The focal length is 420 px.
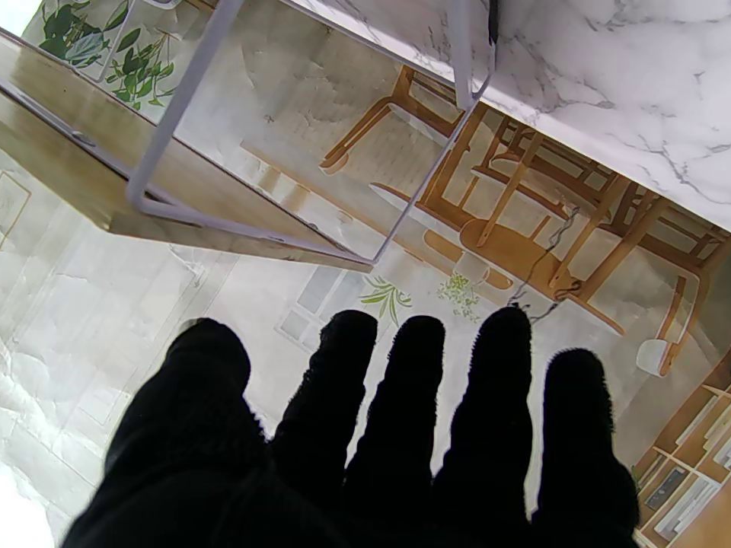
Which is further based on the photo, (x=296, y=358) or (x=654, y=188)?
(x=296, y=358)

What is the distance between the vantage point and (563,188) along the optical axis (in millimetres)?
609

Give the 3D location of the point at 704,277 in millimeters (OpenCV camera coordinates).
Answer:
(474, 5, 578)

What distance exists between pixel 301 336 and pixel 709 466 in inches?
24.12

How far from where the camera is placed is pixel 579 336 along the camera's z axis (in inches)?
23.22

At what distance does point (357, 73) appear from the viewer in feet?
2.242

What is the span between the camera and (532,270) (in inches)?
23.84

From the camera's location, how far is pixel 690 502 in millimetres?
570

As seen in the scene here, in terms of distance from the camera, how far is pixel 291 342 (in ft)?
2.147

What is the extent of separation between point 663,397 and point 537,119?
1.521 ft

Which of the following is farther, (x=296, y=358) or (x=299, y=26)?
(x=299, y=26)

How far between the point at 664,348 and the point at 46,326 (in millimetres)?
1010

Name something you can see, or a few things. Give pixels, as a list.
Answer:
- shelf [39,129]

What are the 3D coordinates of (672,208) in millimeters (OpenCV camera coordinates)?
(437, -92, 593)

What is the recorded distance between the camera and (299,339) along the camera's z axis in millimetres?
653

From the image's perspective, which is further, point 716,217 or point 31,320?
point 31,320

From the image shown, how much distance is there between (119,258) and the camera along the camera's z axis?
2.386 feet

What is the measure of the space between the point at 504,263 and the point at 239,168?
45.3 cm
